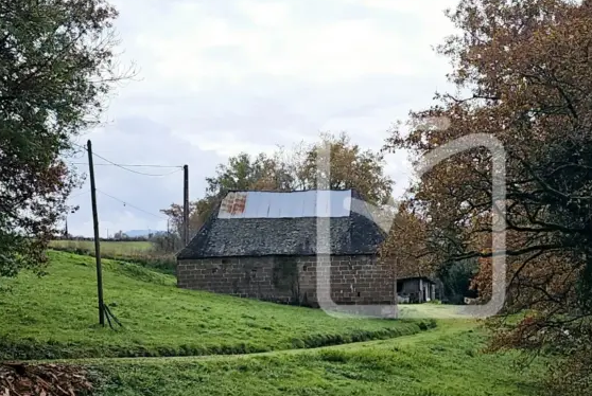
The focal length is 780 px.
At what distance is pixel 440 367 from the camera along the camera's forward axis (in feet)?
67.3

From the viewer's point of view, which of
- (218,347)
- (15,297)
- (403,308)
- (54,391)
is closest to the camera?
(54,391)

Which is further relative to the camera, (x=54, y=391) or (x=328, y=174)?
(x=328, y=174)

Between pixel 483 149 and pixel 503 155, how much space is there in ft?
1.23

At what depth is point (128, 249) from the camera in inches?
2028

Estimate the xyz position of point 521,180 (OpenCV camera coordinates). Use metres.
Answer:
(3.99, -0.31, 13.36)

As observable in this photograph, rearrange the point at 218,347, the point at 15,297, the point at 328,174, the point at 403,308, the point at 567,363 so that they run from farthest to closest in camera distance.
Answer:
the point at 328,174 > the point at 403,308 > the point at 15,297 > the point at 218,347 > the point at 567,363

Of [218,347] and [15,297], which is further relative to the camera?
[15,297]

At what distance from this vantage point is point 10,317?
20.8 meters

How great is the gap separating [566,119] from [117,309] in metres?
16.3

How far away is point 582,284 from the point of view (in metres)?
14.2

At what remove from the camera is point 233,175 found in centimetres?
7096

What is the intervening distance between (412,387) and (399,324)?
12.8 meters

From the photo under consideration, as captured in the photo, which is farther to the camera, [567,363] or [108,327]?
[108,327]

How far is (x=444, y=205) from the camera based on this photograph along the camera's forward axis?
13.6 metres

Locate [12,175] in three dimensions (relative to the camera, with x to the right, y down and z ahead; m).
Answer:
(-5.42, -0.43, 16.08)

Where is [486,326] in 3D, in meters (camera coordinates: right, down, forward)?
(4.14, 2.81, 16.47)

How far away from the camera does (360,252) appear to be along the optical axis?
3597 centimetres

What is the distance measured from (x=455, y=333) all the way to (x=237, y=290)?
13.0 metres

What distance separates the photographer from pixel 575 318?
48.1ft

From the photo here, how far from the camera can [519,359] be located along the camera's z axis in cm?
1847

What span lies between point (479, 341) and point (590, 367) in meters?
11.4

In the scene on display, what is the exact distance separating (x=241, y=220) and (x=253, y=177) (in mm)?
30781
